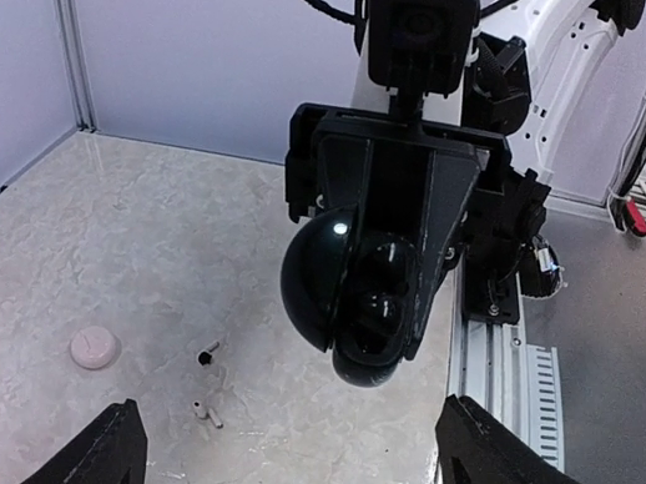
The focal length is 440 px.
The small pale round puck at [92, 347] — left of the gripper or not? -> yes
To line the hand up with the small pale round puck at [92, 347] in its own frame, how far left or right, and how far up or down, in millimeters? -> 196 millimeters to the left / 220 millimeters down
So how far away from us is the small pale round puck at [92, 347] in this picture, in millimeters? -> 407 millimeters
